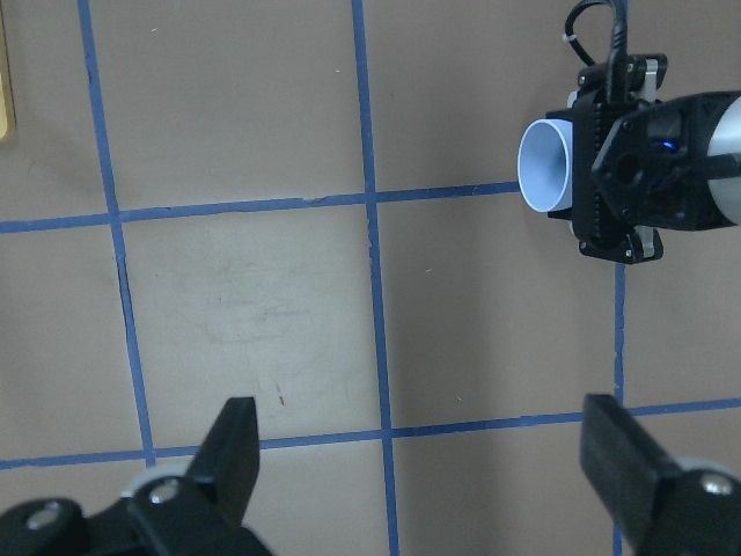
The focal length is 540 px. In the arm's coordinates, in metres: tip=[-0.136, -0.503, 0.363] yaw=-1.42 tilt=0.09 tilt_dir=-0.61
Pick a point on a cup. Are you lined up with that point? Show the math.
Cup: at (547, 166)
Spot straight below the gripper: (378, 263)
Offset right in the image ≈ 0.135 m
Offset up in the image ≈ 0.086 m
Image right, in the arm's axes = (cos(yaw), sin(yaw)) = (cos(-1.42), sin(-1.42)) = (0.150, -0.989)
Image up, in the arm's axes = (-sin(yaw), cos(yaw)) = (0.989, 0.150)
Move = offset right × image right + offset up × image up = 0.135 × (0.150, -0.989) + 0.086 × (0.989, 0.150) = (0.105, -0.121) m
Target = tip + move = (-0.136, -0.503) + (0.105, -0.121) = (-0.031, -0.624) m
Distance to move = √(0.105² + (-0.121)²) = 0.160 m
Lined up (within 0.02 m)? 0.160 ≥ 0.02, so no
